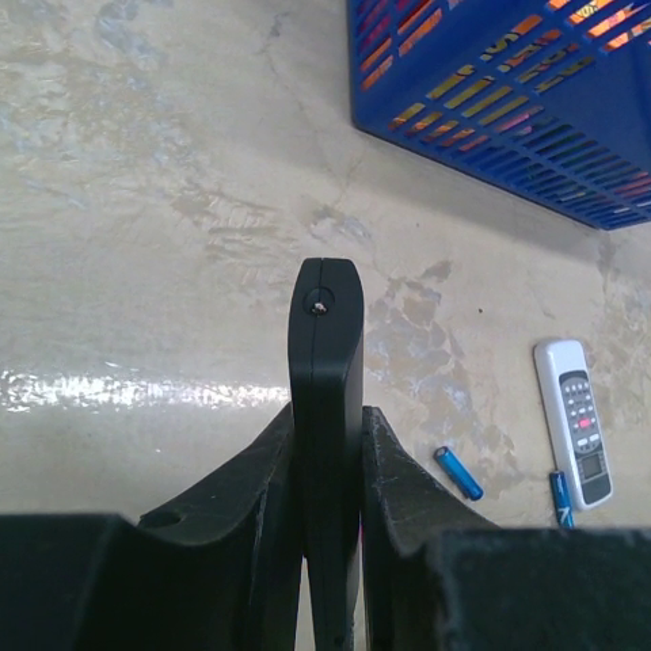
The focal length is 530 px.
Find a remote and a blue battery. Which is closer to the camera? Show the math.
Remote: pixel (562, 366), depth ~ 41.9 cm
Blue battery: pixel (444, 455), depth ~ 33.2 cm
Comparison: 33.2 < 41.9
Closer: blue battery
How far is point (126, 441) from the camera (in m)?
0.23
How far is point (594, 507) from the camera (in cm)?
43.6
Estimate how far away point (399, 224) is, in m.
0.36
